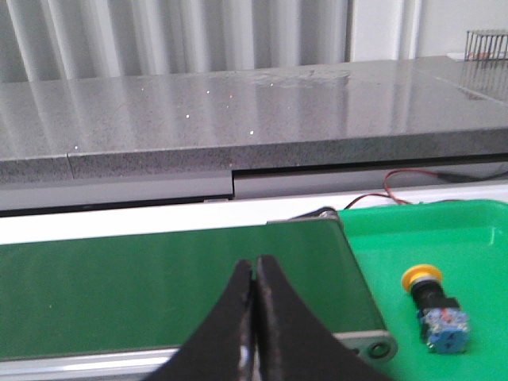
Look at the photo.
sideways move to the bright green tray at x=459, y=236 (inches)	right by 10
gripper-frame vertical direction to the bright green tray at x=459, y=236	down
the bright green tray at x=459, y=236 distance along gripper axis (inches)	13
